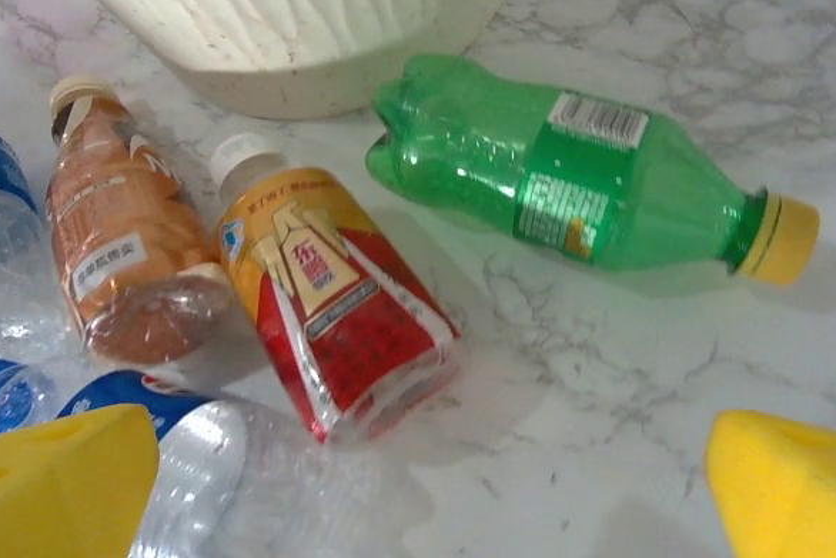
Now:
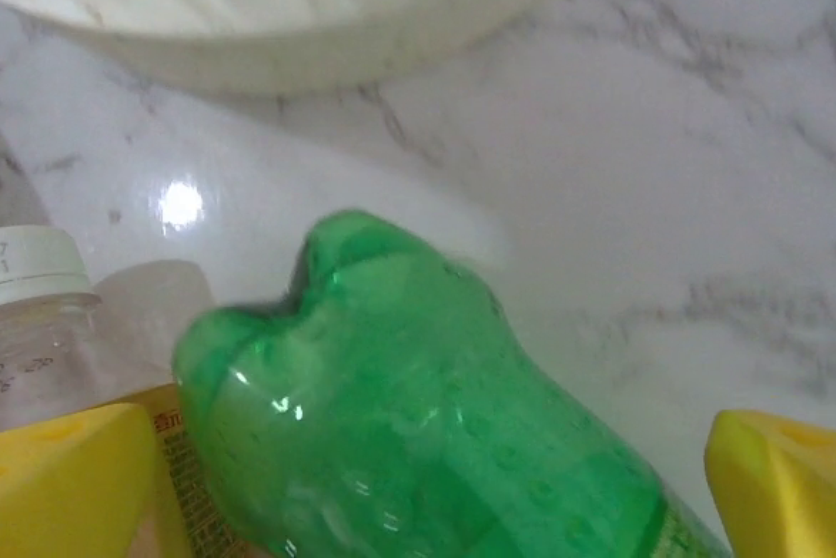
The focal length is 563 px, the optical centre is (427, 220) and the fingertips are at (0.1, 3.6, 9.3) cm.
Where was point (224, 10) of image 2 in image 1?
[349, 39]
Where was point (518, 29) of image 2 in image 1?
[473, 49]
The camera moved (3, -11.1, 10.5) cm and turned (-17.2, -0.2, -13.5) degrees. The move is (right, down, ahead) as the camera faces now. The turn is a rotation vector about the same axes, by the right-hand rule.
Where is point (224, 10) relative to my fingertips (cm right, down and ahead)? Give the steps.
In image 1: (349, 39)
Lens distortion: small
Corrected for the turn = (349, 39) rotated by (17.2, 0.2, 13.5) degrees = (412, -189)
Shift in y = -189 − 10 = -199 px
Pixels from centre = -189 − 220 = -409 px
Depth = (focal length × move down − pixels from centre × move ahead) / shift = (563 × (-11.1) − (-409) × 10.5) / (-199) = (-6249.3 − (-4294.5)) / (-199) = -1954.8 / (-199) = 9.8 cm
Right of the camera = (x − centre x) × depth / focal length = (224 − 427) × 9.8 / 563 = -3.5 cm
Down from the camera = (y − centre y) × depth / focal length = (10 − 220) × 9.8 / 563 = -3.7 cm
Offset = (right, down, depth) − fingertips = (-3.5, -3.7, 9.8) − (0.1, 3.6, 9.3) = (-3.6, -7.3, 0.5) cm
If I closed now, would that point be between the fingertips? no
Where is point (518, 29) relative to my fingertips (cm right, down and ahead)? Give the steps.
In image 1: (473, 49)
Lens distortion: small
Corrected for the turn = (473, 49) rotated by (17.2, 0.2, 13.5) degrees = (548, -140)
Shift in y = -140 − 29 = -169 px
Pixels from centre = -140 − 220 = -360 px
Depth = (focal length × move down − pixels from centre × move ahead) / shift = (563 × (-11.1) − (-360) × 10.5) / (-169) = (-6249.3 − (-3780)) / (-169) = -2469.3 / (-169) = 14.6 cm
Right of the camera = (x − centre x) × depth / focal length = (518 − 427) × 14.6 / 563 = 2.4 cm
Down from the camera = (y − centre y) × depth / focal length = (29 − 220) × 14.6 / 563 = -5.0 cm
Offset = (right, down, depth) − fingertips = (2.4, -5.0, 14.6) − (0.1, 3.6, 9.3) = (2.3, -8.6, 5.3) cm
If I closed now, would that point be between the fingertips? no
